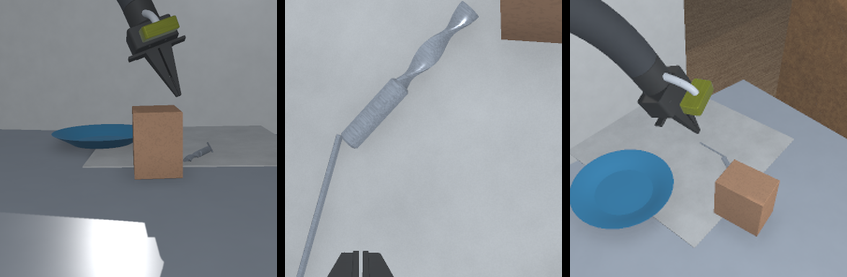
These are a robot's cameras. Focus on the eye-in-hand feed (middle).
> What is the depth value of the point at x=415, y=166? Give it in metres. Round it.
Approximately 0.22 m.
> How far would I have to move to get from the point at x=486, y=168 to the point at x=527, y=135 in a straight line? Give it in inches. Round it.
Approximately 1 in.
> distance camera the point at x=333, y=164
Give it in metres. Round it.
Depth: 0.23 m.
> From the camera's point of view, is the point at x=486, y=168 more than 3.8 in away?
Yes.
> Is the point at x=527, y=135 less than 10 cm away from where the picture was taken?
No.
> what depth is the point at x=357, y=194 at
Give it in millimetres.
Approximately 225 mm.
